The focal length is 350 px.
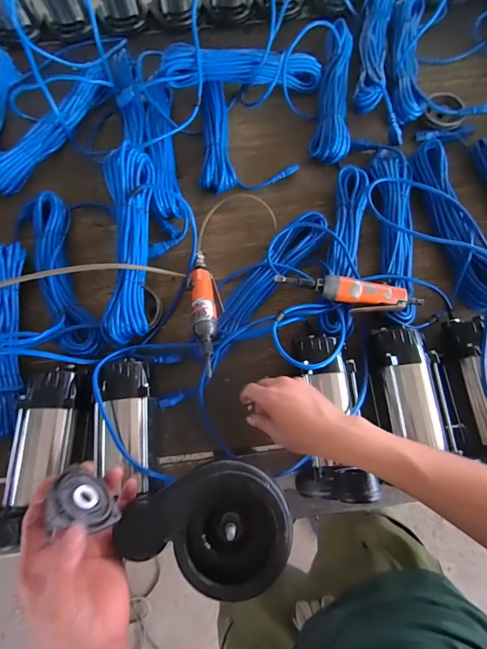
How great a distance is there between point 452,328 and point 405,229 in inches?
7.73

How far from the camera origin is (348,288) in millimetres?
558

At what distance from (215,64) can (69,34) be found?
1.405 feet

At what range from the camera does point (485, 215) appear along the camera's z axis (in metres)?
0.74

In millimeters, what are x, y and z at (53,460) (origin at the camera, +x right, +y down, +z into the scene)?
(-285, 203, 517)

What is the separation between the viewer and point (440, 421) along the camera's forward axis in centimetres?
51.5

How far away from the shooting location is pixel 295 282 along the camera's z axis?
0.57 metres

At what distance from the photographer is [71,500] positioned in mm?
301

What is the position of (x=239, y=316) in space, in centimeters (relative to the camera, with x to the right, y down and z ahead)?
(-0.8, -1.4, 60.9)

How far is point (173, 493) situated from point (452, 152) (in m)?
0.87

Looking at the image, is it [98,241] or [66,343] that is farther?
[98,241]

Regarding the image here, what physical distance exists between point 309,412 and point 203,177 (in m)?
0.52

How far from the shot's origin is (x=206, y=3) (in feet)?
2.73

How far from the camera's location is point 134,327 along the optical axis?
1.860ft

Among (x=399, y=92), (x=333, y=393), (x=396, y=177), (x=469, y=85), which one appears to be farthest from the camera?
(x=469, y=85)

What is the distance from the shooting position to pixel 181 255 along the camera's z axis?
68.9 cm

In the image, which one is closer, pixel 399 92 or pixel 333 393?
pixel 333 393

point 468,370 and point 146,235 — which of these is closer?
point 468,370

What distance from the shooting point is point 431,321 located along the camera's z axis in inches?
24.82

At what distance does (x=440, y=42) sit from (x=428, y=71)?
0.400 ft

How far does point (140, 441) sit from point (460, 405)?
0.52 m

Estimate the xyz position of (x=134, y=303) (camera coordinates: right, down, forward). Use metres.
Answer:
(-0.183, -0.034, 0.578)

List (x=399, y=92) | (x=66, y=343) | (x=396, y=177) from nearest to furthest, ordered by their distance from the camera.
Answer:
(x=66, y=343) → (x=396, y=177) → (x=399, y=92)
